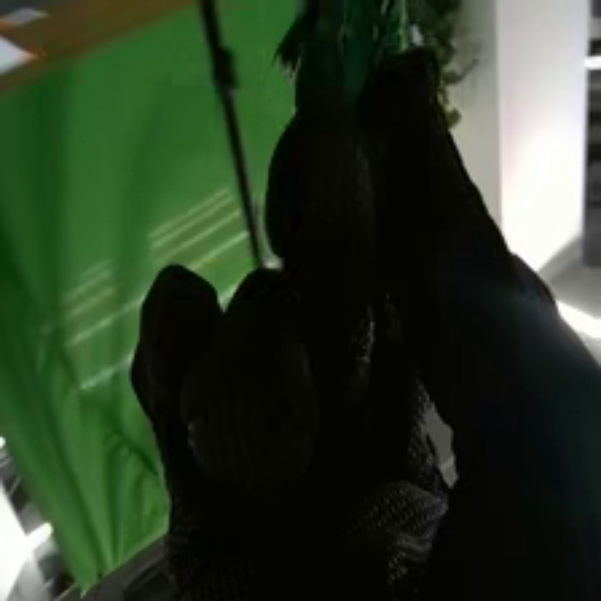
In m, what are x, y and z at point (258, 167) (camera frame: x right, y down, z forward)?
(-0.189, -0.311, 1.282)

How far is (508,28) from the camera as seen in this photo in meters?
2.377

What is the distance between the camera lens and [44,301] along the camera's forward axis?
1.131 metres

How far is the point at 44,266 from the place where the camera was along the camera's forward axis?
44.08 inches

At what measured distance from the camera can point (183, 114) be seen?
4.041ft

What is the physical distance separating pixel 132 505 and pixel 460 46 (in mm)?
2935

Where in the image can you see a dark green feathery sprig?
[352, 38]

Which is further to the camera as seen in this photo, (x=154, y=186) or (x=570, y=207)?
(x=570, y=207)

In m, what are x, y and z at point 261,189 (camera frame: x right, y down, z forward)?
(-0.180, -0.263, 1.300)

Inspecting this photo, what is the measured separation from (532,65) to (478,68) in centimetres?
38.6

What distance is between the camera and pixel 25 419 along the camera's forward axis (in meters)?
1.149

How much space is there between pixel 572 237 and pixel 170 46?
328.4 cm

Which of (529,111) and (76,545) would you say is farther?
(529,111)

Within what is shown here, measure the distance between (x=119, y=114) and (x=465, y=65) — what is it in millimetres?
2599

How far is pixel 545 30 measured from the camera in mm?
2325

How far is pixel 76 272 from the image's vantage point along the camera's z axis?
1.159 meters

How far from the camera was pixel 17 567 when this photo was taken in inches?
109.27
